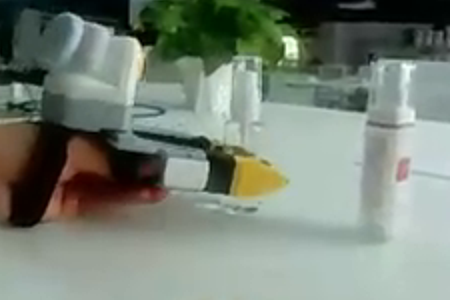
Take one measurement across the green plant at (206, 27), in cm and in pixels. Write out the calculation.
Actual span ≈ 31.2 cm
Edge pixels: (152, 34), (285, 17)
Apparent span = sqrt((285 - 152)^2 + (34 - 17)^2) = 134 px
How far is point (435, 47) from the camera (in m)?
4.984
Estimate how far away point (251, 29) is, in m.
0.921
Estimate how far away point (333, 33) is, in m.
5.219
